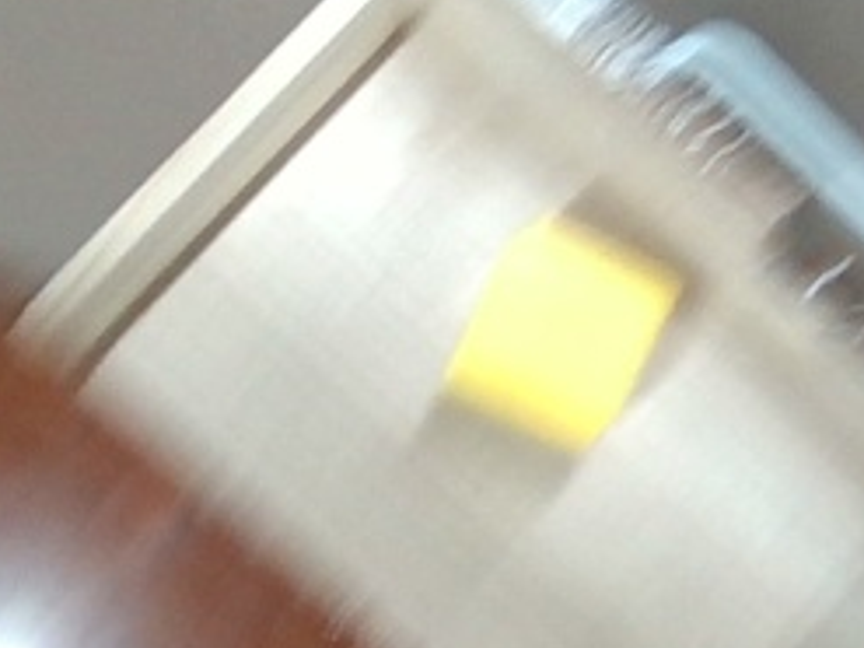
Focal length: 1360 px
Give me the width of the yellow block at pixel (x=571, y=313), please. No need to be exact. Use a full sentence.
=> Edge to edge, the yellow block at pixel (x=571, y=313) spans 2 in.
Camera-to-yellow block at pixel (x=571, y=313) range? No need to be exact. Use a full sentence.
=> The distance between the lens and the yellow block at pixel (x=571, y=313) is 16 in.
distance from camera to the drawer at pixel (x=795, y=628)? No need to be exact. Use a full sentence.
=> The camera sees the drawer at pixel (x=795, y=628) at a depth of 18 in.
